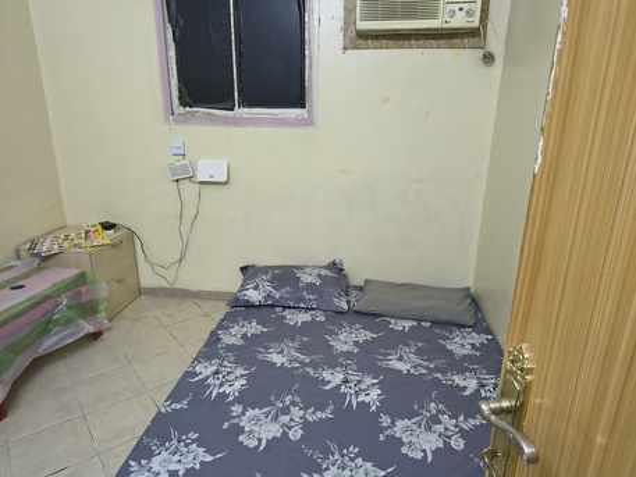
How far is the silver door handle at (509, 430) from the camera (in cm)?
72.0
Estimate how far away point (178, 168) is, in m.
2.942
